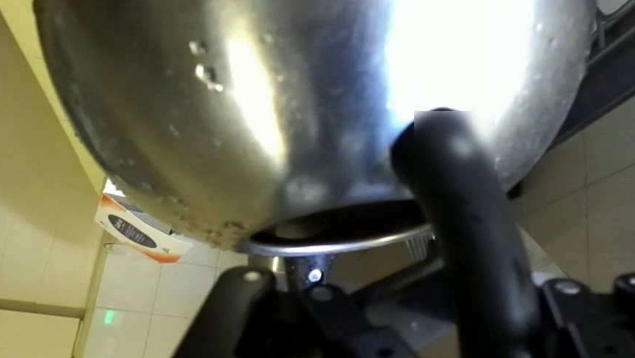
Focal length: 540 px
Q: Camera-to-point at (584, 334) range?
A: 9.9 centimeters
Q: I wonder if the point at (593, 218) is further away from the camera than the point at (59, 247).
A: nope
Q: How far away does the point at (603, 265) sit from the point where this was shot?
A: 47.4 centimeters
Q: Depth reading at the point at (158, 319)?
A: 108.4 centimeters
Q: How much distance separates the camera from the point at (490, 250)?
A: 10.7 centimeters
Q: how far away is the point at (4, 276) from the camera in this shot
A: 107.1 centimeters
